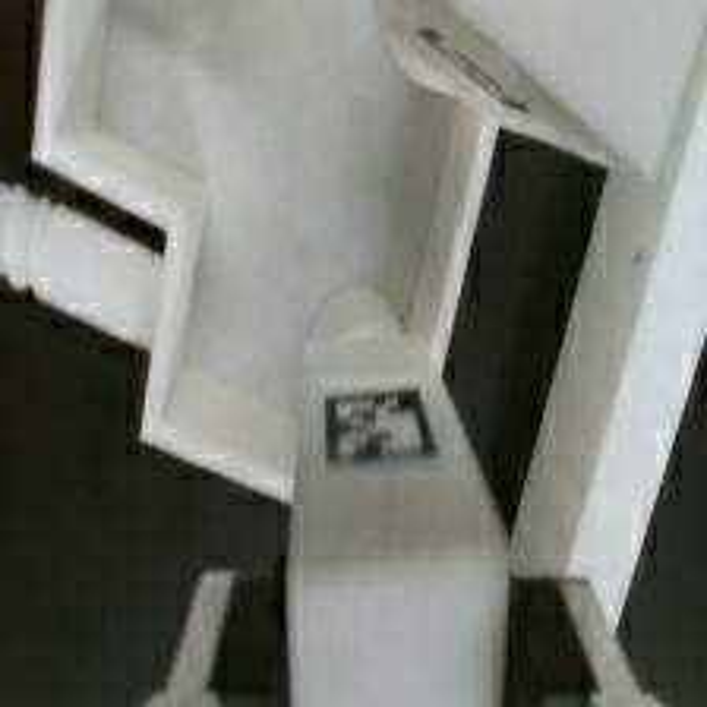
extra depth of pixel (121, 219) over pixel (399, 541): 3 in.
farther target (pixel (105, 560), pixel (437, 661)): Pixel (105, 560).
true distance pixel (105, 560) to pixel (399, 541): 5 in.
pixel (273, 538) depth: 7 in.
